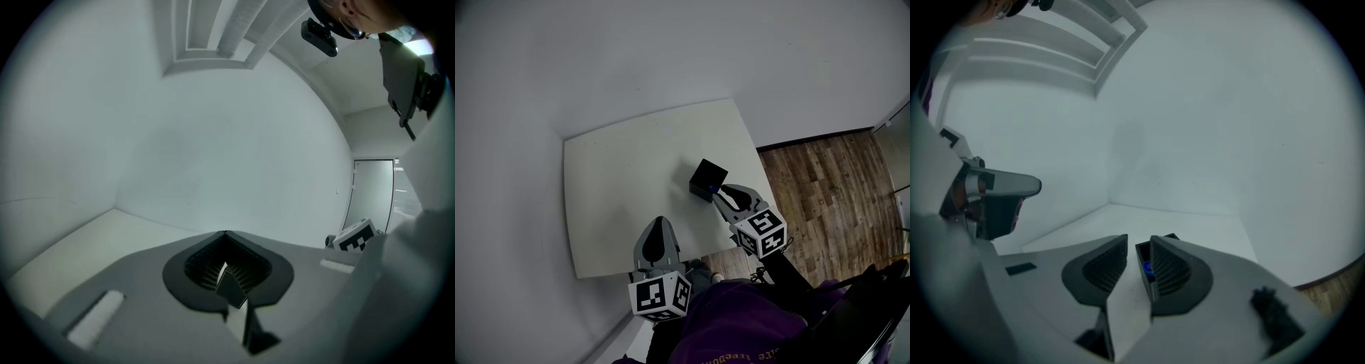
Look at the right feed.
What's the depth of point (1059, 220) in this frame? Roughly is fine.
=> 505 millimetres
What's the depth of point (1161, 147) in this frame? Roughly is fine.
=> 500 millimetres
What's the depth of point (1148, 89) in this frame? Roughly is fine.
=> 462 millimetres
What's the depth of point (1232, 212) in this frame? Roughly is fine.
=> 377 millimetres
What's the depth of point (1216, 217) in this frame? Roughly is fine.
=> 408 millimetres
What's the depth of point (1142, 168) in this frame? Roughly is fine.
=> 584 millimetres
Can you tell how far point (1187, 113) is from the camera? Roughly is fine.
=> 402 millimetres
